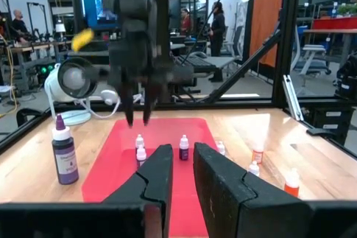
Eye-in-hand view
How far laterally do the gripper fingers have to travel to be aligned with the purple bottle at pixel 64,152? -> Left: 165 mm.
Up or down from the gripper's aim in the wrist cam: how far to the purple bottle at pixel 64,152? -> Down: 146 mm.
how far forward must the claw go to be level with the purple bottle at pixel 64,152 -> Roughly 245 mm.
